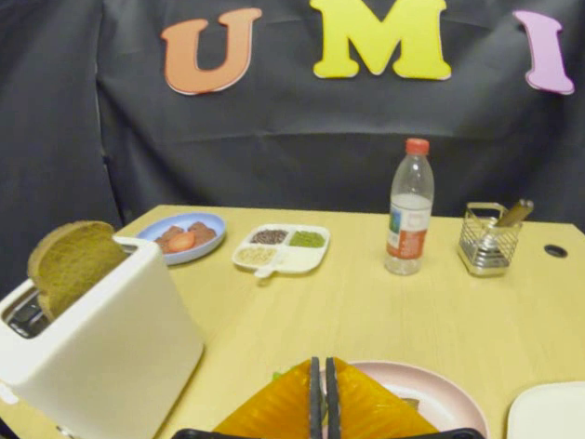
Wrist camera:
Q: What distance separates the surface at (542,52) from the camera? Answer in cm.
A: 47.3 cm
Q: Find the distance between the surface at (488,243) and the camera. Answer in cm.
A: 40.5 cm
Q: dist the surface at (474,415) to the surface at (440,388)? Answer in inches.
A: 2.0 in
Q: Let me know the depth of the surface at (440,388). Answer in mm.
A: 216 mm
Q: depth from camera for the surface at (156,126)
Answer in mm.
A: 836 mm
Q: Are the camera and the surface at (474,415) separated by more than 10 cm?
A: yes
